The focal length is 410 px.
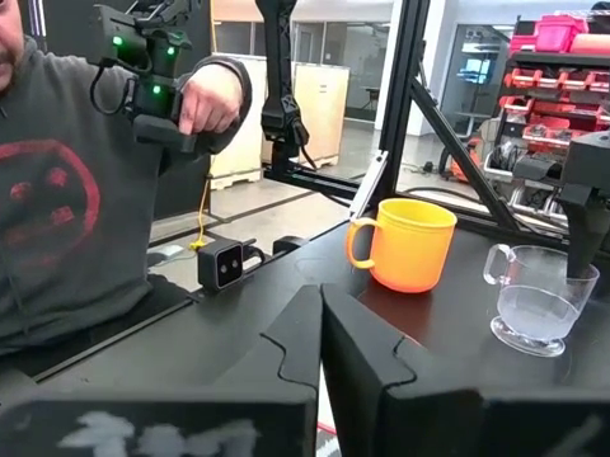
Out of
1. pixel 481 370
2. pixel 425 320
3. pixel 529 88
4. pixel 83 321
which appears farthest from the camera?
pixel 529 88

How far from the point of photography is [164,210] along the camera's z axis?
2563 mm

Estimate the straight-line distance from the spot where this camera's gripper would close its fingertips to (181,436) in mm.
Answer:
78

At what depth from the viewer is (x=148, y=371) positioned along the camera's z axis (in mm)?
324

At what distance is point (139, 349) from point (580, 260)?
0.399 metres

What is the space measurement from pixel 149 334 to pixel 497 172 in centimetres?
244.5

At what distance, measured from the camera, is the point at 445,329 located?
0.429 metres

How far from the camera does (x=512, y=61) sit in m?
2.319

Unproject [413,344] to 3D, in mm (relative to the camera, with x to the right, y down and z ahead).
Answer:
(18, 20, 71)

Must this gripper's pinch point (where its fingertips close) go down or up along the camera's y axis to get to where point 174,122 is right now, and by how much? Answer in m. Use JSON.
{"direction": "up", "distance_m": 0.145}

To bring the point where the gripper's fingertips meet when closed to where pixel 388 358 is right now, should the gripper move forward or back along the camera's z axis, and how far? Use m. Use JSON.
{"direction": "back", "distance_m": 0.043}

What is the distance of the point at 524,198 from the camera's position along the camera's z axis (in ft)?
7.824

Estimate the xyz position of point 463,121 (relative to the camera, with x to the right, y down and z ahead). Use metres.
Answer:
(1.696, -1.156, 4.530)

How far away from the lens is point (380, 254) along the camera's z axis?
1.545ft

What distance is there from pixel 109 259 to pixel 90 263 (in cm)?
3.4

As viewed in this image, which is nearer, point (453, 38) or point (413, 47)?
point (413, 47)

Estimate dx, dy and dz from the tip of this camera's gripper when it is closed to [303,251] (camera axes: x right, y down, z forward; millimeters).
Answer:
(-7, 13, 460)

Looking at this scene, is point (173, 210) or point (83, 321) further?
point (173, 210)

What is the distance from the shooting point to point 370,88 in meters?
4.673

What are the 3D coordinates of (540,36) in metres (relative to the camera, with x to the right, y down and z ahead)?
(1.247, -1.022, 2.250)

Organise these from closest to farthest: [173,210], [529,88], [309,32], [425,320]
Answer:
1. [425,320]
2. [529,88]
3. [173,210]
4. [309,32]

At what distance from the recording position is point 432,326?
1.417ft

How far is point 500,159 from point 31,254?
2472 mm

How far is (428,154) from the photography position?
4694 mm

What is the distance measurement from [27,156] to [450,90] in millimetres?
4643

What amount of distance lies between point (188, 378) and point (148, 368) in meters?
0.036

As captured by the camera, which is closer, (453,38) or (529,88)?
(529,88)
